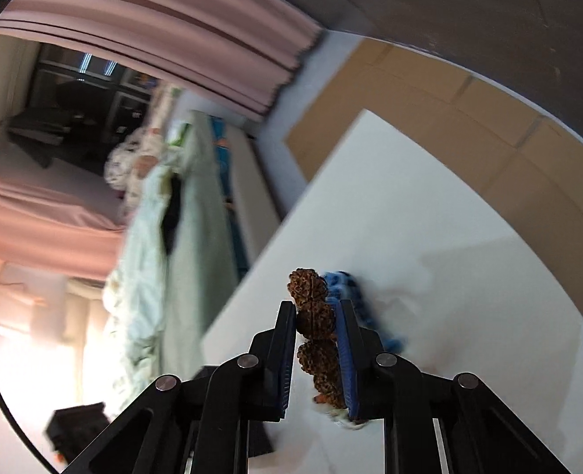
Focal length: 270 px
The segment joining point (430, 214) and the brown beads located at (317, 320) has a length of 105 millimeters.
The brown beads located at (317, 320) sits 118 millimeters from the camera.
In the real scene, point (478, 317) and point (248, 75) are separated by 1562 millimeters, point to point.
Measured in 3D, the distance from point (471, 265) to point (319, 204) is 157 millimeters.
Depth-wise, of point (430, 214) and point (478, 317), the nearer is point (478, 317).
